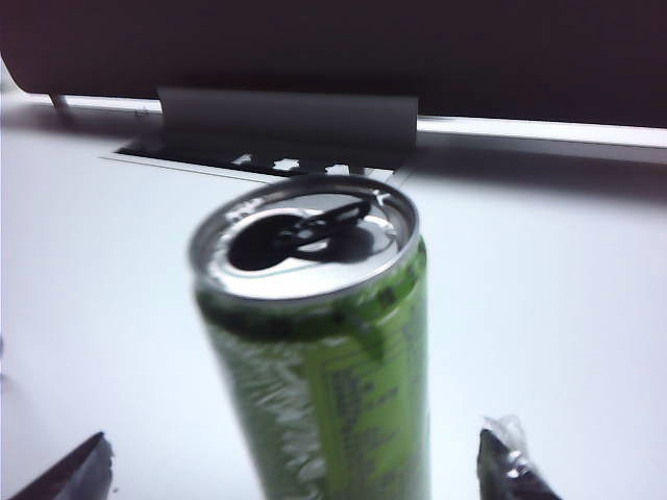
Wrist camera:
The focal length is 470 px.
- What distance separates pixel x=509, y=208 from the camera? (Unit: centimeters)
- 37.3cm
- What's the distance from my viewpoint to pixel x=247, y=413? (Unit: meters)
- 0.110m
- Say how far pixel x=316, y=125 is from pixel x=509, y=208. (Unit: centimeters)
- 24.2cm
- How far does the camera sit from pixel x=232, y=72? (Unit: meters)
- 0.578m
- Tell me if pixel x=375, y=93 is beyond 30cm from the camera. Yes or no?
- yes
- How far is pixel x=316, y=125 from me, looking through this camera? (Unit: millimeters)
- 523mm
